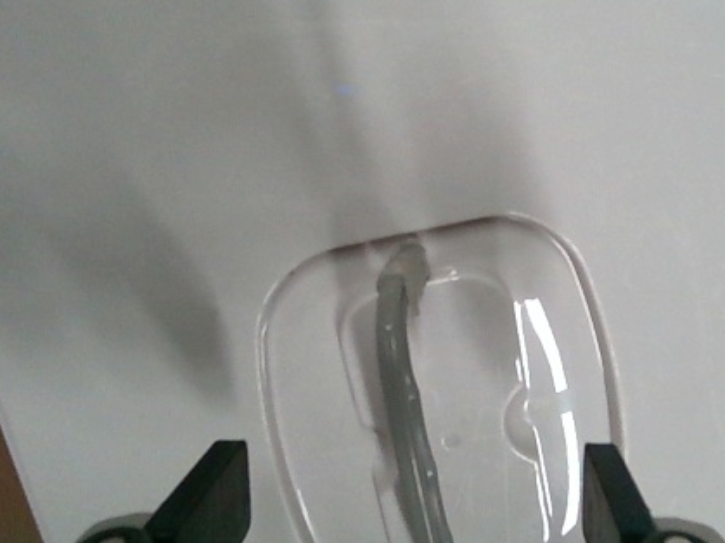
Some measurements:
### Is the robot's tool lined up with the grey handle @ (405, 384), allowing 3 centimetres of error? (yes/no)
Yes

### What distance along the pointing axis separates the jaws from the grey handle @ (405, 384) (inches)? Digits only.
0.8

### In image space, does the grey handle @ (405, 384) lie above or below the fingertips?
Above

